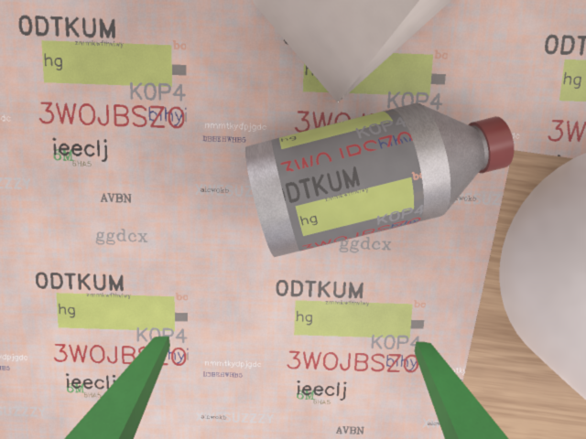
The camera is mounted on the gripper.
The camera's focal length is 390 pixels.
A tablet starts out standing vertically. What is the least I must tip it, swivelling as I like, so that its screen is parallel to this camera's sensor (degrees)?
81
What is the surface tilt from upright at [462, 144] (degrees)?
52
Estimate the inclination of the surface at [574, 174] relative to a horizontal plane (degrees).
87
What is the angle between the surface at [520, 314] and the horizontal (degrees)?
87
